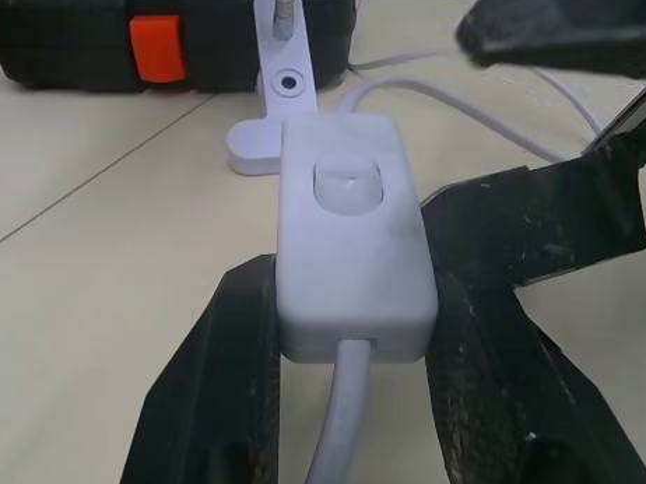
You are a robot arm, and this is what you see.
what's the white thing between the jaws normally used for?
Turning a corded device on or off

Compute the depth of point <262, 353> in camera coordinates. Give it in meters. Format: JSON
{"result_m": 0.072}

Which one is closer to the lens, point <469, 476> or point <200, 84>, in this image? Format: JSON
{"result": "point <469, 476>"}

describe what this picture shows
Dark gripper jaws are around a white inline switch box with a cord, above a pale surface with a black case that has an orange latch, a white bracket and more white cable behind it.

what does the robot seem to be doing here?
Gripping an inline cord switch

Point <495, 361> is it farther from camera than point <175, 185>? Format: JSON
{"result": false}

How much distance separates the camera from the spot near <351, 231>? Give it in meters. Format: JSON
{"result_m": 0.086}

